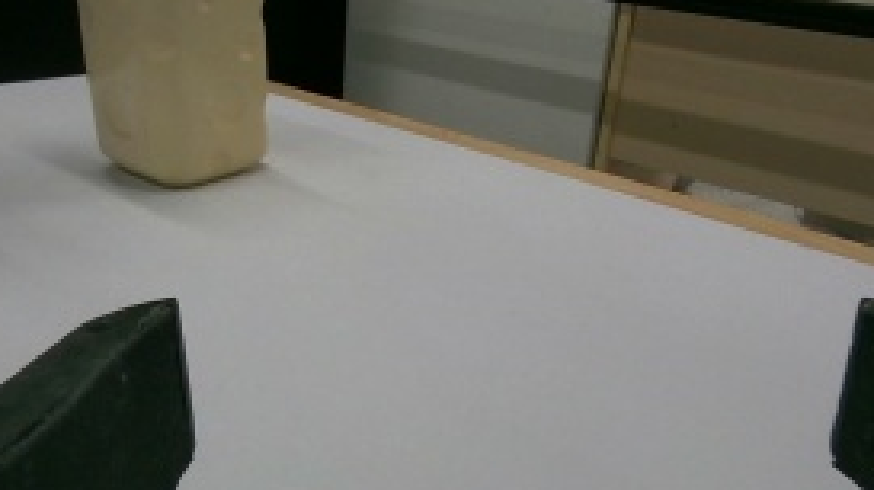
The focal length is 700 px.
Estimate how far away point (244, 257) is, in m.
0.334
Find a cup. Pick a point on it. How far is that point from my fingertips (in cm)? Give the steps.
Where the fingertips would meet: pixel (505, 322), depth ≈ 11.2 cm
Cup: pixel (171, 24), depth ≈ 36.1 cm
Ahead = object depth - fingertip depth = 36.1 - 11.2 = 24.9 cm
Right of the fingertips ≈ -15.4 cm
Down from the fingertips ≈ -14.1 cm
Total distance = √(ahead² + right² + down²) = √(24.9² + (-15.4)² + (-14.1)²) = 32.5 cm
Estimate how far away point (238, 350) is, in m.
0.265
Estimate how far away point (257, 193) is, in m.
0.409
